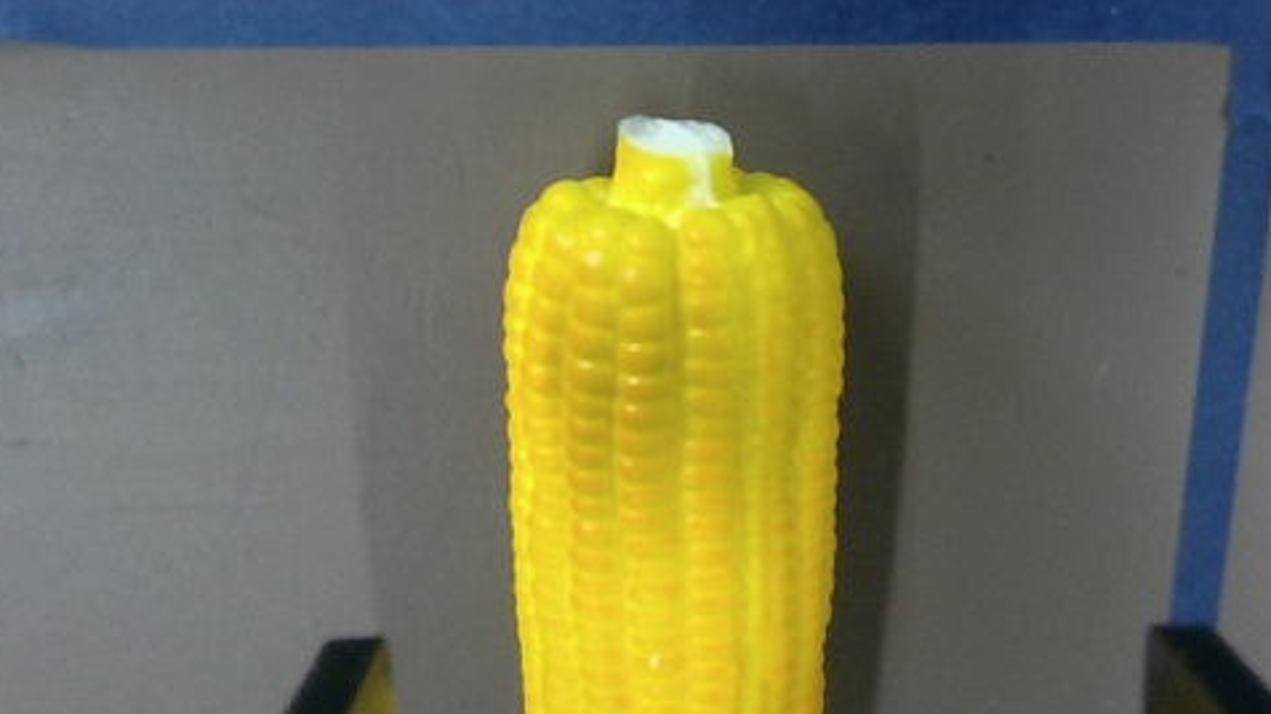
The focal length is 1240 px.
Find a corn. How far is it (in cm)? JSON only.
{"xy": [672, 297], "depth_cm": 16.9}
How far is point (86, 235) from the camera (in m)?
0.20
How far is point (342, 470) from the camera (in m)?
0.22
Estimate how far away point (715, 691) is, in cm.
18.2
